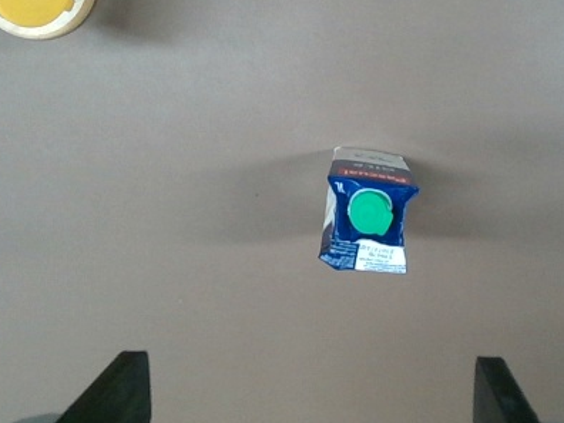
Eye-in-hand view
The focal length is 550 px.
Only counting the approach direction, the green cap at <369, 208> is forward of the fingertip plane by 0.250 m.
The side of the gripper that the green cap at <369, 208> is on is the right.
